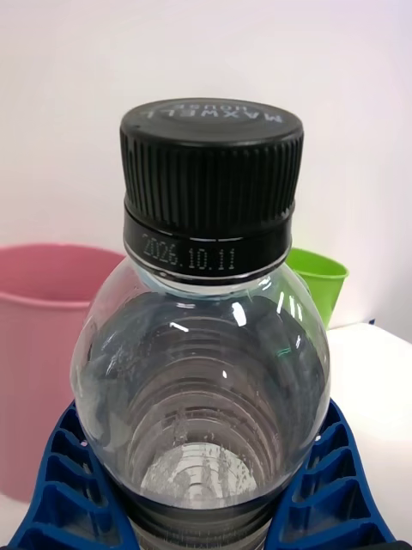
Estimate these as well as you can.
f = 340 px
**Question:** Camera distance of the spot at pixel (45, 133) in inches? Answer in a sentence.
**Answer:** That's 14.3 inches.

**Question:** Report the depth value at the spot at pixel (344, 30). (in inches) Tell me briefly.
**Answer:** Around 20.4 inches.

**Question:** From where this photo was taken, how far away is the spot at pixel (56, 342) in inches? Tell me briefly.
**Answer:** Depth: 10.6 inches.

